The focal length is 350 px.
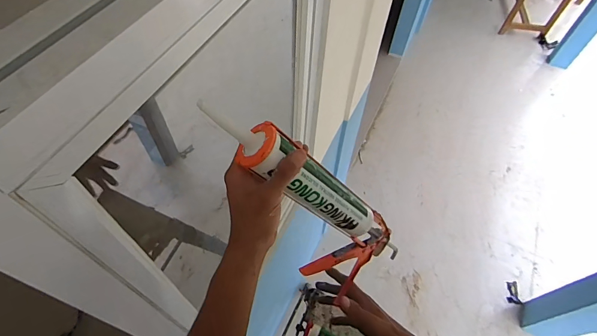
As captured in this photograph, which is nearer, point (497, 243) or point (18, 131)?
point (18, 131)

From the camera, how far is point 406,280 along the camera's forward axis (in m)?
2.184

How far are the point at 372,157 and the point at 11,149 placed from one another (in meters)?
2.495

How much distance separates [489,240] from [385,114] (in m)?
1.161

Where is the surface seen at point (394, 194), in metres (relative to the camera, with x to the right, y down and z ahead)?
(0.665, 0.186, 2.475)

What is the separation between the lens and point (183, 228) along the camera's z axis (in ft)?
3.303

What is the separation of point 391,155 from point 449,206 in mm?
527

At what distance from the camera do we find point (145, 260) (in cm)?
48.1

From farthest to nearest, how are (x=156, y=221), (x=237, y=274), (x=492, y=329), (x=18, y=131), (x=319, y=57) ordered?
(x=492, y=329), (x=156, y=221), (x=319, y=57), (x=237, y=274), (x=18, y=131)

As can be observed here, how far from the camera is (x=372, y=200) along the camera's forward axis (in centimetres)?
244.8

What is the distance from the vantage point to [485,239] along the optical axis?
2361 millimetres

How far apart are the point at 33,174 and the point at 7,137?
0.043 m

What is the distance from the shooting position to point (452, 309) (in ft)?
6.980

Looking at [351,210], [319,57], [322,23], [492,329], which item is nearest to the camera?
[351,210]

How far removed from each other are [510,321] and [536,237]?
1.930 ft

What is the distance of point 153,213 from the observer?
95.4 centimetres

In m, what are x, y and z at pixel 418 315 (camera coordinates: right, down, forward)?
(0.694, 0.862, 2.085)

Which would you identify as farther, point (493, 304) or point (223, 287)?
point (493, 304)

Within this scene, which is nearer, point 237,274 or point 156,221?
point 237,274

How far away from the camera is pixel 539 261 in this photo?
88.82 inches

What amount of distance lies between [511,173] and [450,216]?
58.8 centimetres

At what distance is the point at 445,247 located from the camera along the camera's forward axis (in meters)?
2.322

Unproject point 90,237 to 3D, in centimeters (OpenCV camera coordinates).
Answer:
(-21.9, 7.3, 35.1)
